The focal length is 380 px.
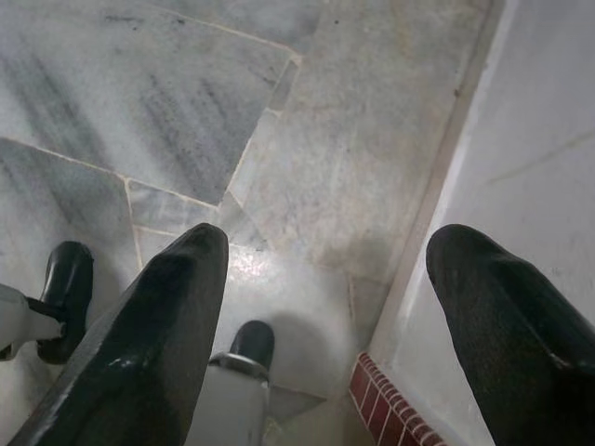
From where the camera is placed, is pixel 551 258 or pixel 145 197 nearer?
pixel 551 258

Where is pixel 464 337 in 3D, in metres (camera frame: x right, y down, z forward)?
(0.037, 0.026, 0.083)

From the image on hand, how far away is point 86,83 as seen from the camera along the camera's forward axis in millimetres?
672

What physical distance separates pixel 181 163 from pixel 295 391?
1.417 ft

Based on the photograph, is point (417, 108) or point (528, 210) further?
point (417, 108)

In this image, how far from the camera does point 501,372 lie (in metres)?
0.07

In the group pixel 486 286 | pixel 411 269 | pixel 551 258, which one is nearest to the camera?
pixel 486 286

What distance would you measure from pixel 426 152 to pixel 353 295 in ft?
0.94

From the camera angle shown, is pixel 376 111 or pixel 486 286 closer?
pixel 486 286

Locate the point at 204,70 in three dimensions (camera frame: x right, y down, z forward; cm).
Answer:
(-16.9, -27.0, 68.1)

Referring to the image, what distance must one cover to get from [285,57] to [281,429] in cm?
64.7

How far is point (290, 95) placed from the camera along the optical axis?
2.237ft

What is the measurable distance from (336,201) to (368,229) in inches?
2.94

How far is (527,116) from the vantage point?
0.46m

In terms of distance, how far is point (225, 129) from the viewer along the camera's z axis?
2.195 feet

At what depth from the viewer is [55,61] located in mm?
675

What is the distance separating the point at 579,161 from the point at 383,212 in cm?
34.3

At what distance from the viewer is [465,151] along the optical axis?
23.50 inches

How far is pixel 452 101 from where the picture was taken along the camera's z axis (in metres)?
0.69

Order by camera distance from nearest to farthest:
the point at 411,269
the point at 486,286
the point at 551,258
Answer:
the point at 486,286 < the point at 551,258 < the point at 411,269

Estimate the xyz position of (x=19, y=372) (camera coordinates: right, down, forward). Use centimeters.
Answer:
(-45.3, 24.9, 61.5)

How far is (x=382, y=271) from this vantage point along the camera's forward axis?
25.72 inches

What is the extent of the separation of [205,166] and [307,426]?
47.0 centimetres
